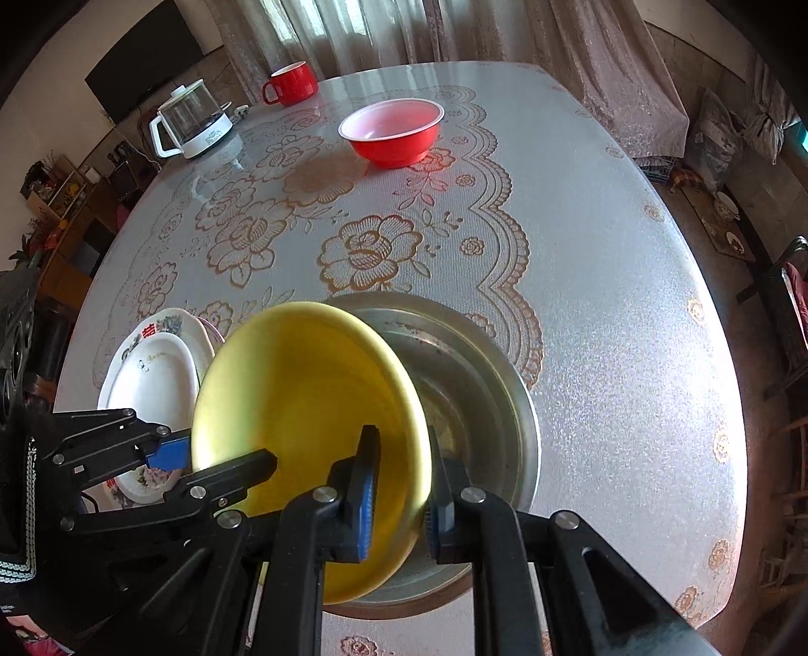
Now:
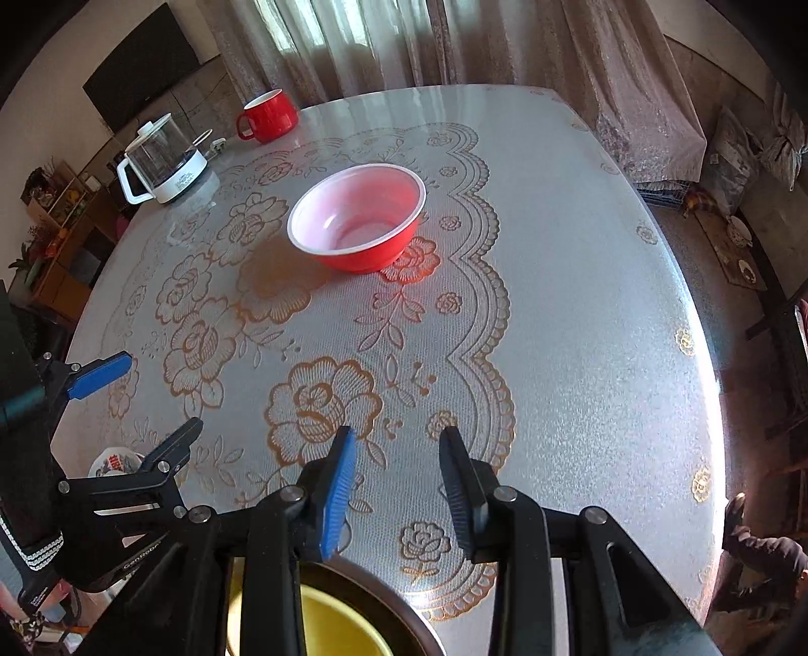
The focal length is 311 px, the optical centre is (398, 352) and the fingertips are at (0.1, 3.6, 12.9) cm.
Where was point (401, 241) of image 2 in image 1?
[427, 138]
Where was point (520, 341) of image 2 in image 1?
[522, 200]
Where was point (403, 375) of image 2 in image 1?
[436, 219]
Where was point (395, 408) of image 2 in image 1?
[433, 238]
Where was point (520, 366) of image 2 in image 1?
[526, 213]
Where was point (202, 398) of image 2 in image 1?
[251, 265]
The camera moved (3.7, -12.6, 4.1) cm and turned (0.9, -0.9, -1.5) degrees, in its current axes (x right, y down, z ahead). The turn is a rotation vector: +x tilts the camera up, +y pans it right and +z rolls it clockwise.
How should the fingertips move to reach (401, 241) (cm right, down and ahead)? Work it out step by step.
In image 1: (427, 138)
Lens distortion: too large to triangulate
Depth by eye ≈ 21.8 cm
Right of the camera ≈ 0.2 cm
Down from the camera ≈ -8.2 cm
Offset = (right, down, depth) - fingertips = (0.2, -8.2, 21.8) - (0.1, 3.6, 12.9) = (0.1, -11.8, 8.9) cm
Between the fingers? no
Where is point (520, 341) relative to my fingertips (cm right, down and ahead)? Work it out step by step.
In image 1: (522, 200)
Lens distortion: too large to triangulate
Depth by eye ≈ 20.4 cm
Right of the camera ≈ 8.4 cm
Down from the camera ≈ -0.7 cm
Offset = (right, down, depth) - fingertips = (8.4, -0.7, 20.4) - (0.1, 3.6, 12.9) = (8.3, -4.3, 7.5) cm
Between the fingers? no
